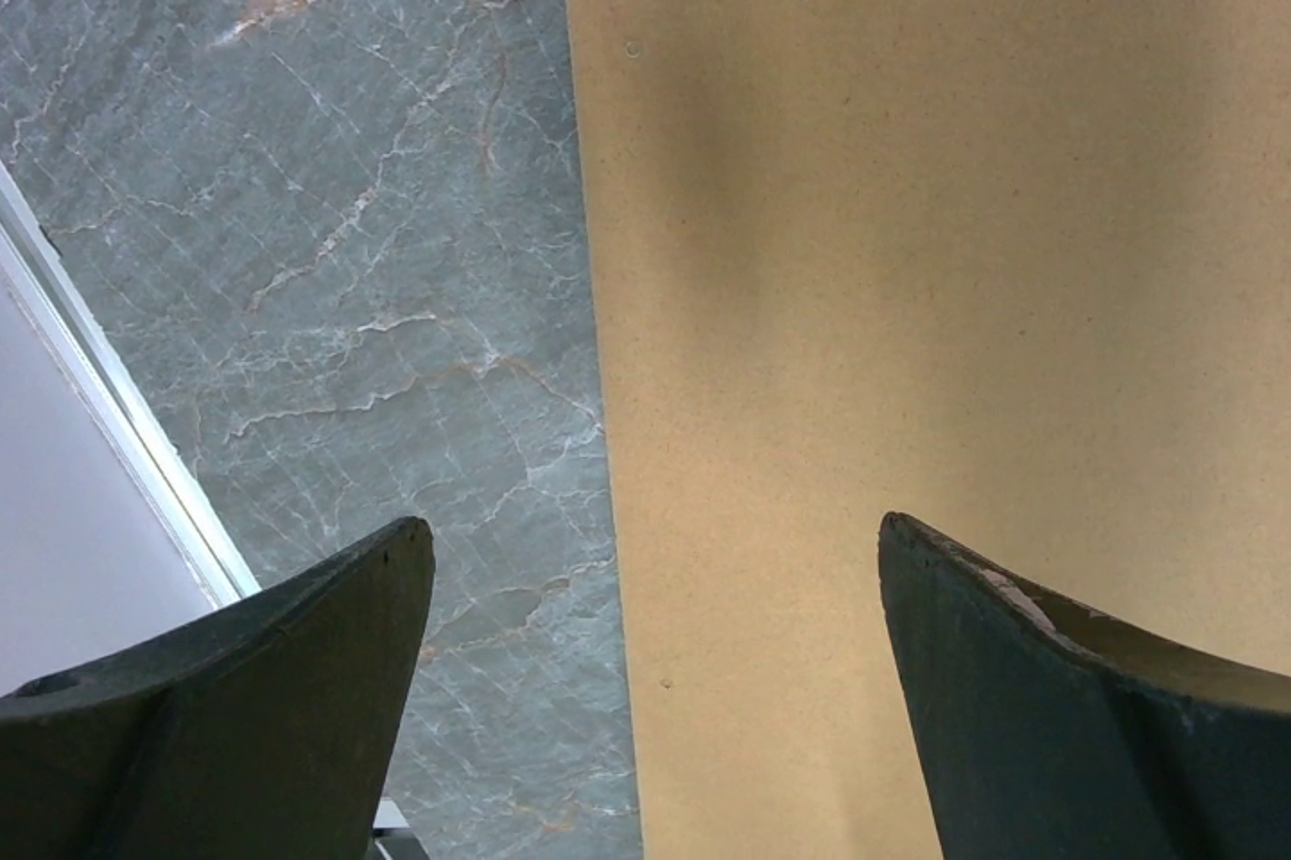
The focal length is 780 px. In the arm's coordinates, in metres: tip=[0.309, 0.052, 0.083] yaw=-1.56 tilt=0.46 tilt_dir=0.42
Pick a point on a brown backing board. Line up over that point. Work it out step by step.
Brown backing board: at (999, 249)
Going straight down, the gripper lands at: (702, 388)
Error right in the picture ≈ 0.069 m
Error up in the picture ≈ 0.040 m
Picture right, in the arm's axes = (cos(yaw), sin(yaw)) = (cos(-1.56), sin(-1.56)) = (0.011, -1.000)
Picture up, in the arm's axes = (-sin(yaw), cos(yaw)) = (1.000, 0.011)
Move = error right × picture right + error up × picture up = 0.069 × (0.011, -1.000) + 0.040 × (1.000, 0.011) = (0.041, -0.069) m
Target = tip + move = (0.309, 0.052) + (0.041, -0.069) = (0.350, -0.017) m
Length of the move = √(0.041² + (-0.069)²) = 0.080 m
Lined up already (within 0.02 m)? 0.080 ≥ 0.02, so no
